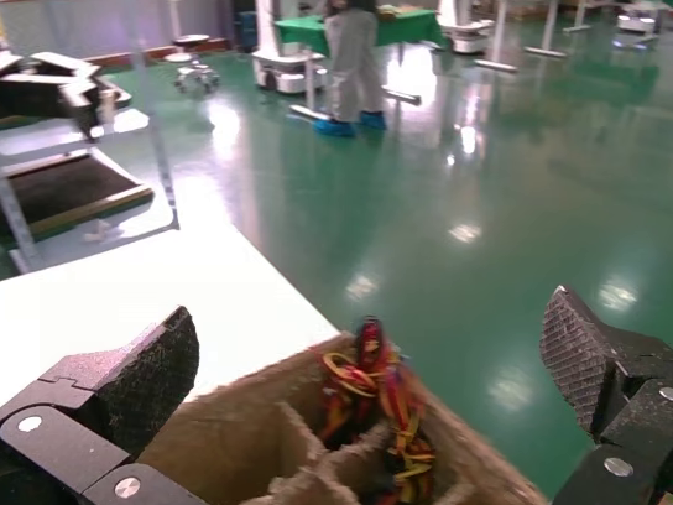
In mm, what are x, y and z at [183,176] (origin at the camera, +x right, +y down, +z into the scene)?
(-916, -454, 3235)

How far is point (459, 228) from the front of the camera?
2618mm

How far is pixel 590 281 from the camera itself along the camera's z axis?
2226 mm

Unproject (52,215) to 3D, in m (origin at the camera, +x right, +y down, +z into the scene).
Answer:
(-0.956, -0.122, 1.802)

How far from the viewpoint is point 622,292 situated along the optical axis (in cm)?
216.7

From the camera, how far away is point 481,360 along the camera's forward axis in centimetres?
183.0

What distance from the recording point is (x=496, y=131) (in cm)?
370.7

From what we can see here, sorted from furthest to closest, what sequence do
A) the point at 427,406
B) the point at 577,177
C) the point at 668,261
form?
the point at 577,177 → the point at 668,261 → the point at 427,406

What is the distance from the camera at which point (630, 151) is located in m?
3.367

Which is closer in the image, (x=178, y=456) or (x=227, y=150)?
(x=178, y=456)

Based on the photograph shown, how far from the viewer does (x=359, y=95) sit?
386.1 centimetres

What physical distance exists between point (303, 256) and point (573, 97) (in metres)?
3.055

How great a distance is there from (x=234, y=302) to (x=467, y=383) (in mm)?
1001

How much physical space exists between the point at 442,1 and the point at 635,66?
7.116 feet

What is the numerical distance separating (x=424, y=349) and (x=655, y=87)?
153.83 inches

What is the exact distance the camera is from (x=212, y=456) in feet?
1.488

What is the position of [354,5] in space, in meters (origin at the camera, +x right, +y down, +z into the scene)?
(0.112, -1.570, 3.472)

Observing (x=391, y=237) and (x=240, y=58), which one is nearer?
(x=391, y=237)

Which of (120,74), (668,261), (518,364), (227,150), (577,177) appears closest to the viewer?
(518,364)

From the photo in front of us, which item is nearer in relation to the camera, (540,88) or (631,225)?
(631,225)

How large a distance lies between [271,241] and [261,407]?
2.090 meters

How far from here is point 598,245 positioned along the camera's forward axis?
245.6 cm

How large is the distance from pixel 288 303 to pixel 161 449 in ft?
1.969
